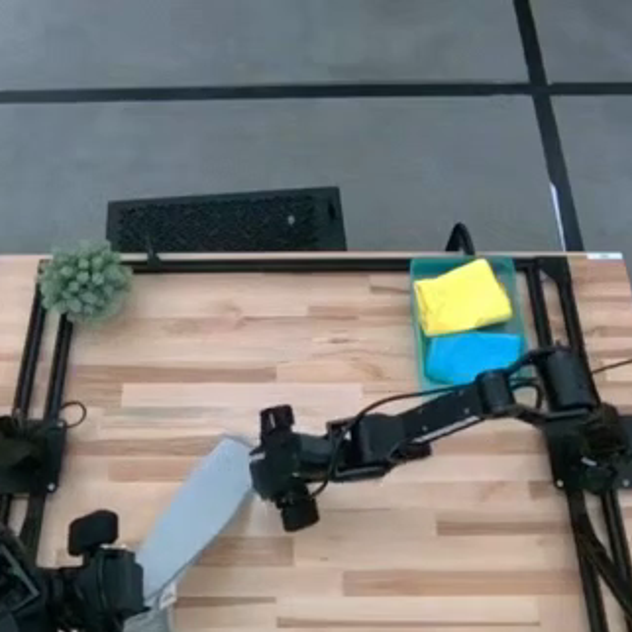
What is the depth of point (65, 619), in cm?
61.1
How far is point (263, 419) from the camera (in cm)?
92.7
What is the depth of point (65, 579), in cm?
61.5
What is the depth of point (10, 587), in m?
0.542
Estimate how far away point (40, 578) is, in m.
0.595
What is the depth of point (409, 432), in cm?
77.3
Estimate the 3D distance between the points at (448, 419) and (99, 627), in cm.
44.3
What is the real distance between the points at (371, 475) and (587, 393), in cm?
27.9
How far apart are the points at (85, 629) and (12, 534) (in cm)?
15.8
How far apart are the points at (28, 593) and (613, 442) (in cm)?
76.1
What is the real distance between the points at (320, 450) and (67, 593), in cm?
34.0
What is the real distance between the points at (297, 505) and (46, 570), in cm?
39.7
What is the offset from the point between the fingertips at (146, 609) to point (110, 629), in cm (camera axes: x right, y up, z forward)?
-1.8, 1.2, -8.0
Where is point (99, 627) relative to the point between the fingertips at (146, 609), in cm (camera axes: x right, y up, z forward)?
-2.8, 1.7, -8.7
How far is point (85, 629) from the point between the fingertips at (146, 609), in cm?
9.8
